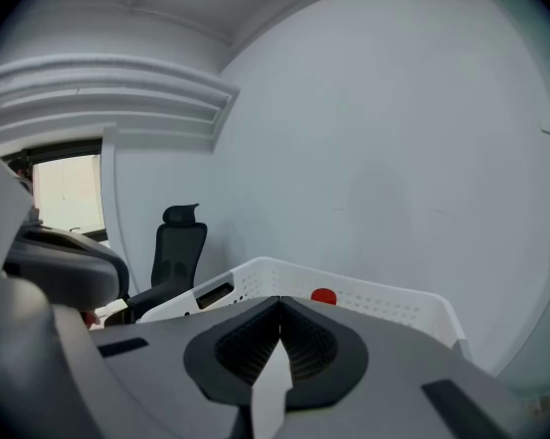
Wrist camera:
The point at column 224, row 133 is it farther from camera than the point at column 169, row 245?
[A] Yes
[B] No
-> A
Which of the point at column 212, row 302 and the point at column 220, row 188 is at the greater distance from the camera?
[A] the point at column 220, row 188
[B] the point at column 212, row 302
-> A
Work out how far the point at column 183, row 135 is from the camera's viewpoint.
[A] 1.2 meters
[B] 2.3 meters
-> A
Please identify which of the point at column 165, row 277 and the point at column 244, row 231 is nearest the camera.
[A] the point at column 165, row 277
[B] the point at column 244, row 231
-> A
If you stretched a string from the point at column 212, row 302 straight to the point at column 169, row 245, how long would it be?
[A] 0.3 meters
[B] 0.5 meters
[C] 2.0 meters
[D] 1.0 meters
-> D
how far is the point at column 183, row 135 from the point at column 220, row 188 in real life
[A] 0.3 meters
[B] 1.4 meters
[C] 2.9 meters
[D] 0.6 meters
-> D
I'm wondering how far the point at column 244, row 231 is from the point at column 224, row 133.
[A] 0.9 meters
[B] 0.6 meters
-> A
